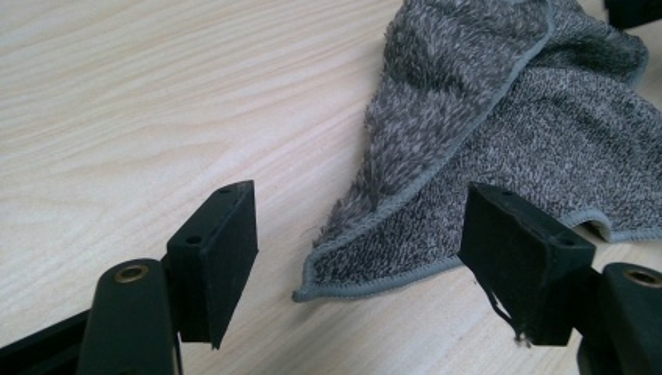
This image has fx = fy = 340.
**Question:** Depth to the spot at (319, 216), please.
1) 9.8 centimeters
2) 15.6 centimeters
3) 25.0 centimeters
**Answer:** 2

**Question:** Check whether the spot at (166, 267) lies at a greater depth than the spot at (144, 203).
1) No
2) Yes
**Answer:** 1

**Question:** Tell me how far into the scene the spot at (626, 158) sits, measured from the camera.
1) 134.0 centimeters
2) 36.2 centimeters
3) 69.7 centimeters
4) 18.8 centimeters
**Answer:** 4

**Question:** Depth to the spot at (622, 47), please.
1) 40.2 centimeters
2) 78.9 centimeters
3) 20.5 centimeters
4) 154.8 centimeters
**Answer:** 3

**Question:** Determine whether the spot at (116, 275) or the spot at (75, 103) is closer to the camera.
1) the spot at (116, 275)
2) the spot at (75, 103)
**Answer:** 1

**Question:** How far are the spot at (626, 158) and the spot at (319, 216) from each other?
1) 33.6 centimeters
2) 17.7 centimeters
**Answer:** 2

